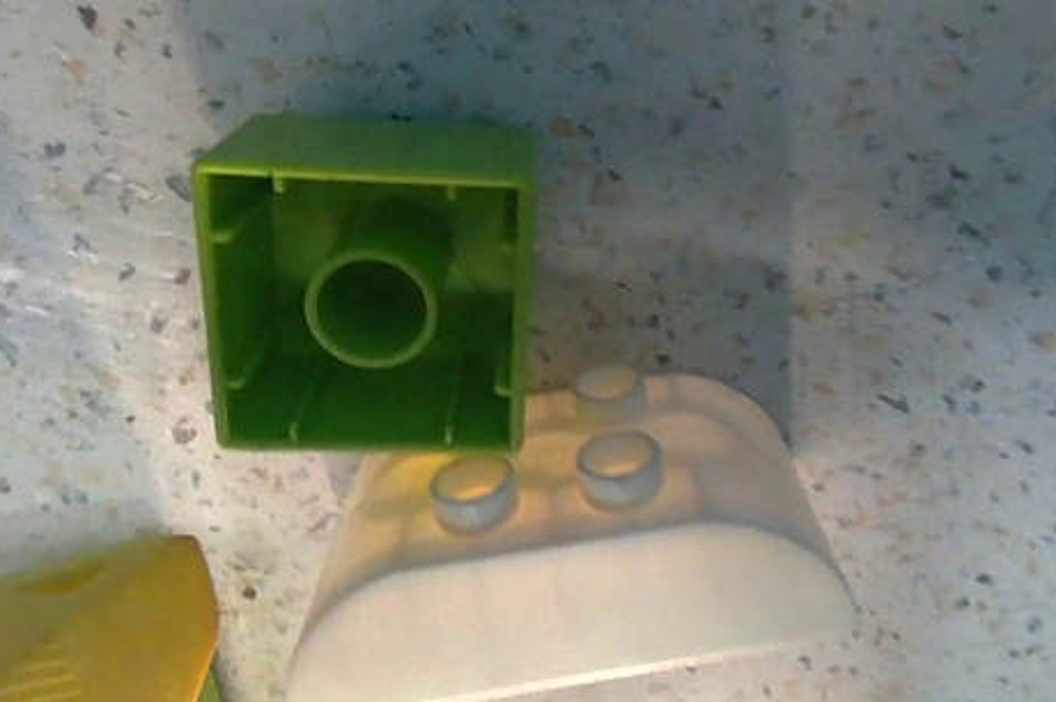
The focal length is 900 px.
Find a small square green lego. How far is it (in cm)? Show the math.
Position in the image: (363, 244)
Edge pixels: (200, 282), (529, 282)
Size in pixels = 529 - 200 = 329 px
True size ≈ 3.1 cm
Depth = focal length · true size / size in pixels = 900 · 3.1 / 329 = 8.5 cm
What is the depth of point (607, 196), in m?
0.11
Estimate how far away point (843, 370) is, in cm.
12.5
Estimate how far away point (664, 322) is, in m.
0.12
